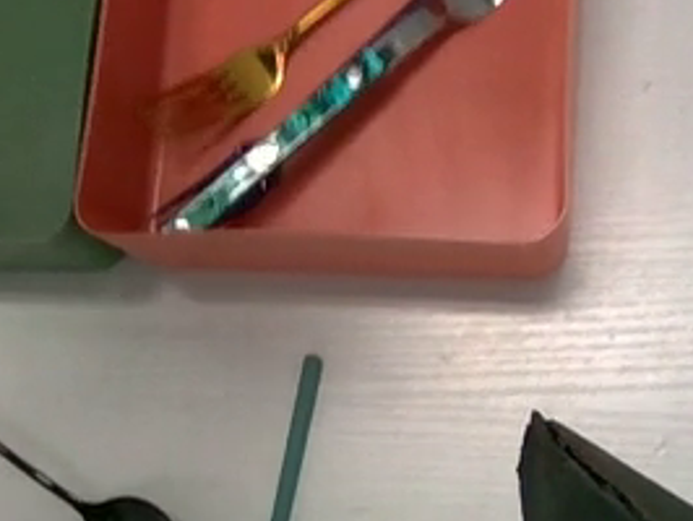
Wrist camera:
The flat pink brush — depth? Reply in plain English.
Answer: This image doesn't seem to have a flat pink brush in it.
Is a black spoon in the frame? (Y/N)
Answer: Y.
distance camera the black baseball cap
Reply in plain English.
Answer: There isn't a black baseball cap in this view.
